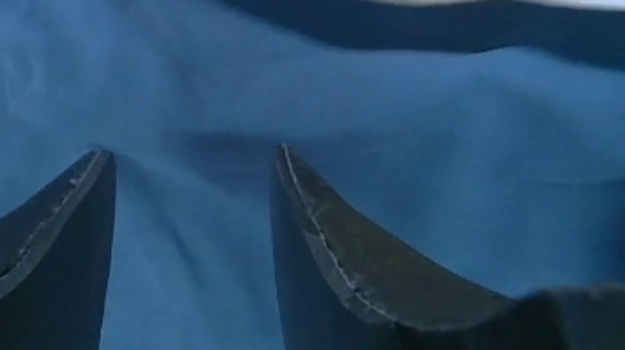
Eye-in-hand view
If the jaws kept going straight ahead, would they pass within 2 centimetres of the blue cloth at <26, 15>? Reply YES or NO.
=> NO
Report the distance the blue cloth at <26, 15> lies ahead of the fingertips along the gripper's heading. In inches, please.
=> About 2.3 inches
